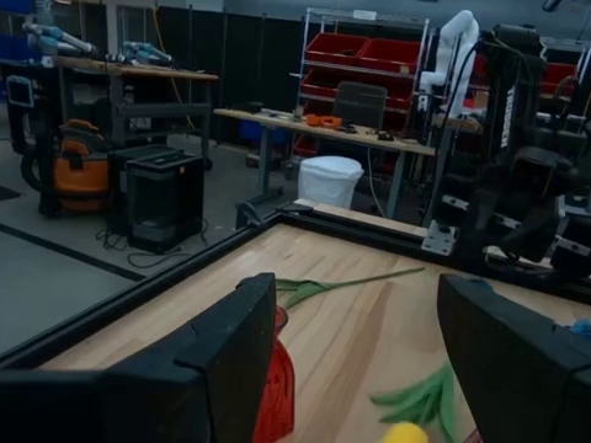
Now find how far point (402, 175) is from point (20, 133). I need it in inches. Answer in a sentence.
A string stretched from point (20, 133) to point (402, 175) would measure 128.5 in.
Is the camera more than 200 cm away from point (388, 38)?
yes
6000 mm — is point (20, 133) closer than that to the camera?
yes
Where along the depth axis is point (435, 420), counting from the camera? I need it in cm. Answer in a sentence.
In this image, the depth of point (435, 420) is roughly 36.0 cm.
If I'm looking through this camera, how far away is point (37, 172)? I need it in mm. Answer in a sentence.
Point (37, 172) is at a depth of 3043 mm.
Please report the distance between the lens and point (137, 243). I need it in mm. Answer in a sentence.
Along the camera's viewing axis, point (137, 243) is 2499 mm out.
